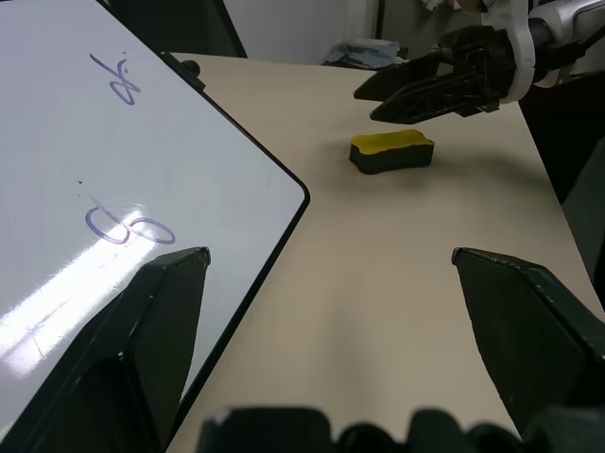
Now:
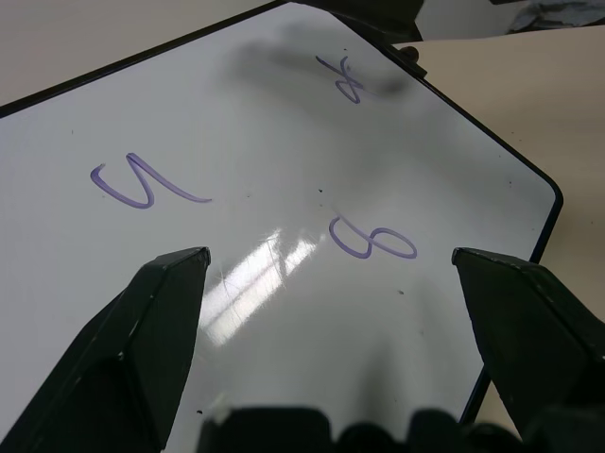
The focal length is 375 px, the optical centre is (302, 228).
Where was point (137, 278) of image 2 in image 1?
on the gripper
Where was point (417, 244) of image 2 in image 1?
[175, 232]
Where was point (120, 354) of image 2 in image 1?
on the gripper
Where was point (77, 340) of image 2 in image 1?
on the gripper
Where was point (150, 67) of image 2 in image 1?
out of view
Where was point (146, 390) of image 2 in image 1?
on the gripper
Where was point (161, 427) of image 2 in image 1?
on the gripper
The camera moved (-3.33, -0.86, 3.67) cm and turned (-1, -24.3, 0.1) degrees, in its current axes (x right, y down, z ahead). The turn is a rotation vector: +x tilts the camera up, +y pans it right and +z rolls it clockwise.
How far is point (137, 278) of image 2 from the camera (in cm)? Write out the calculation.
In image 1: it moves with the camera, so can't triangulate
Depth by eye ≈ 7.4 cm
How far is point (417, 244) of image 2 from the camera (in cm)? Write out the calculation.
In image 1: (175, 232)
Lens distortion: small
Without the rotation = (175, 232) rotated by (1, 24.3, -0.1) degrees = (339, 225)
Parallax in x = 339 − 417 = -78 px
Pixels from centre = 339 − 302 = 37 px
Depth = (focal length × move right − pixels from centre × move ahead) ÷ parallax = (375 × (-3.33) − 37 × 3.67) ÷ (-78) = (-1248.75 − 135.79) ÷ (-78) = -1384.54 ÷ (-78) = 17.8 cm
